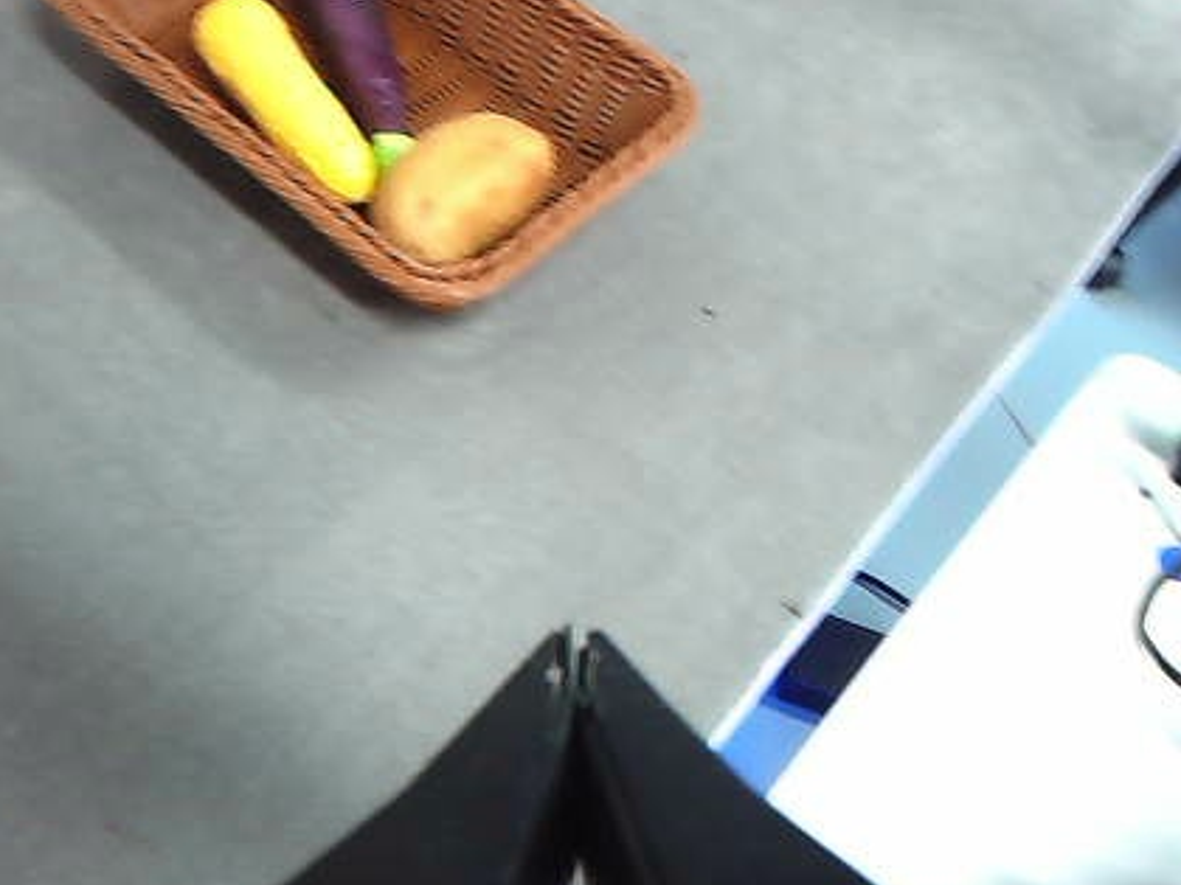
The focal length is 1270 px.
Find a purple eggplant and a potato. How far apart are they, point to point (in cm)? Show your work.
Purple eggplant: pixel (338, 7), depth ≈ 64.7 cm
Potato: pixel (476, 175), depth ≈ 57.8 cm
Offset across the image ≈ 12.3 cm
Depth offset = 64.7 - 57.8 = 6.9 cm
Total distance = √(offset across the image² + depth offset²) = √(12.3² + 6.9²) = 14.1 cm
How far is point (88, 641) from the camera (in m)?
0.491
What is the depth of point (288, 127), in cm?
59.1
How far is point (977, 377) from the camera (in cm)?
62.5
